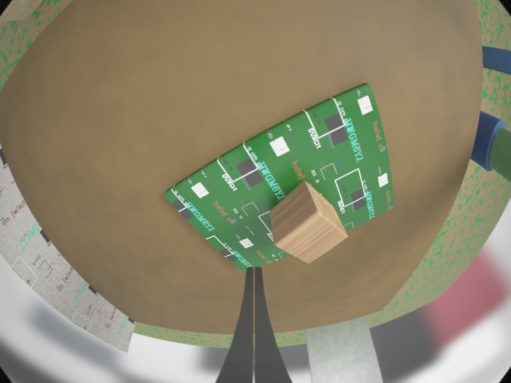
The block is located 4.9cm from the end effector's fingertips.
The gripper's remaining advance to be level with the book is 7.6cm.
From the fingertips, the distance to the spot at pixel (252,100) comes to 11.8cm.
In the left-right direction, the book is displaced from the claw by 2.0cm right.
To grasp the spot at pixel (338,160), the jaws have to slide right.
